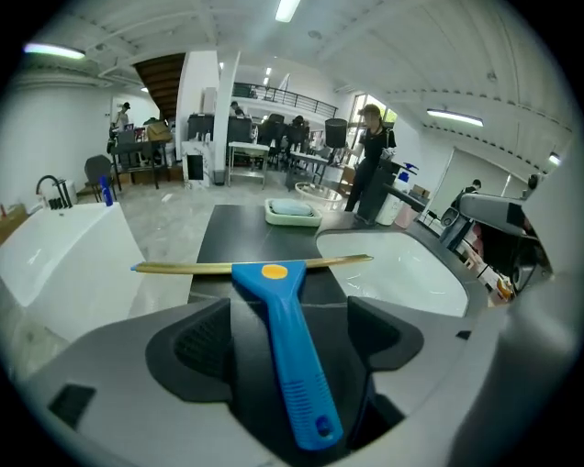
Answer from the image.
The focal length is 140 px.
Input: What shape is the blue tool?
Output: Like a letter T
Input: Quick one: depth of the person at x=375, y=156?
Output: ~1.34 m
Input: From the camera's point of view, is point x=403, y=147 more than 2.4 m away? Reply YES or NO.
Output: YES
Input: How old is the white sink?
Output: Can't tell from the photo
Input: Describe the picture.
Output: A wide-angle view from a gripper shows a blue-handled squeegee on a dark countertop beside a white sink, with people and desks in a bright, open room behind.
